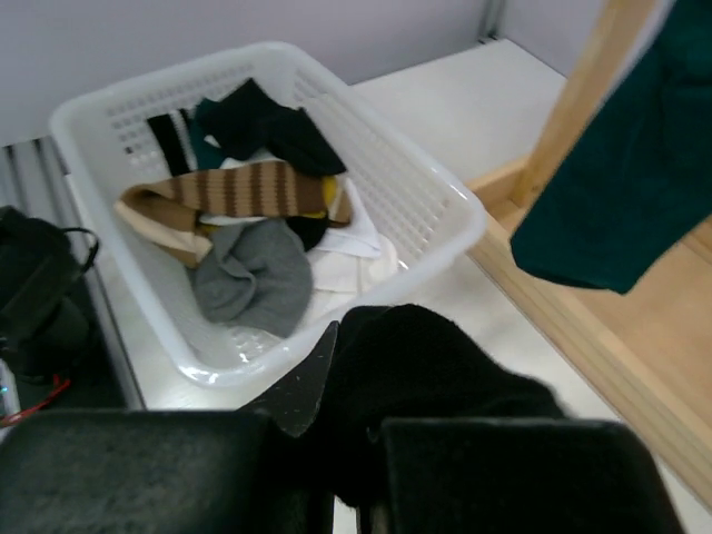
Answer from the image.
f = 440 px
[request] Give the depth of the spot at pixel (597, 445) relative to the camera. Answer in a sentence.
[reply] The camera depth at the spot at pixel (597, 445) is 0.033 meters.
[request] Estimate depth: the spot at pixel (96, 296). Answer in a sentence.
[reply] Seen from the camera, the spot at pixel (96, 296) lies at a depth of 0.406 meters.
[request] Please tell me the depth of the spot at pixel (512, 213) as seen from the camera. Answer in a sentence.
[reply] Measured from the camera, the spot at pixel (512, 213) is 0.493 meters away.
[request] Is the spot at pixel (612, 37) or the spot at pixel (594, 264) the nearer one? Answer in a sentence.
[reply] The nearer to the camera, of the spot at pixel (612, 37) and the spot at pixel (594, 264), is the spot at pixel (594, 264).
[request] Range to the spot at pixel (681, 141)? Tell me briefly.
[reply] The spot at pixel (681, 141) sits 0.195 meters from the camera.
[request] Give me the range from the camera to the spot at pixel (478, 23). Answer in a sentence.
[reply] The estimated depth of the spot at pixel (478, 23) from the camera is 0.771 meters.
